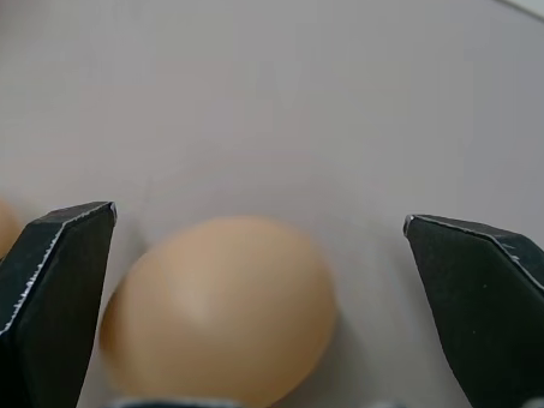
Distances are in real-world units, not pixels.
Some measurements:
> How far from the spot at <111, 328> is the spot at <27, 282>? Reply in plain English.
It's about 0.028 m.
> If I'm looking through this camera, how far away is the spot at <428, 238>? Reply in plain English.
Maybe 0.095 m.
> Find the real distance, not the image one, between the spot at <327, 196> and the spot at <253, 354>. Reply in plain English.
I get 0.053 m.
> If I'm looking through this camera, how far away is the spot at <93, 241>? Reply in plain English.
Close to 0.082 m.
> what is distance of the spot at <327, 196> to the camera
Reply in plain English.
Looks like 0.123 m.
> Could you work out the distance between the spot at <246, 252> and the spot at <93, 241>? Reply in plain English.
About 0.028 m apart.
> In this image, which is closer: the spot at <111, 328> or the spot at <27, 282>? Reply in plain English.
The spot at <27, 282> is closest.
> Quick one: depth of the spot at <246, 252>? Reply in plain English.
Somewhere near 0.088 m.
